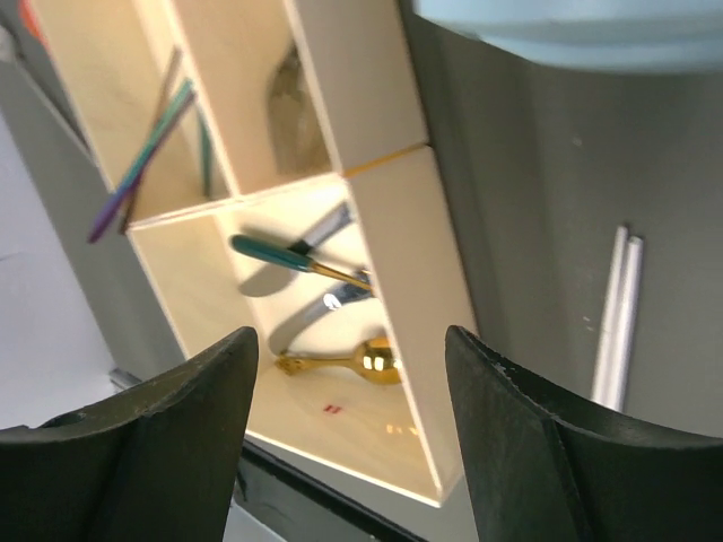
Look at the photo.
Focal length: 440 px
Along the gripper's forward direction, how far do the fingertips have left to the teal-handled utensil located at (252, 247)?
The teal-handled utensil located at (252, 247) is 14.8 centimetres ahead.
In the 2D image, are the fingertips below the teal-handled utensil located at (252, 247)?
Yes.
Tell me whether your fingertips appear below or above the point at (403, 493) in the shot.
In the shot, the fingertips are above the point at (403, 493).
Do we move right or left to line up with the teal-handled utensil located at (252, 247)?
left
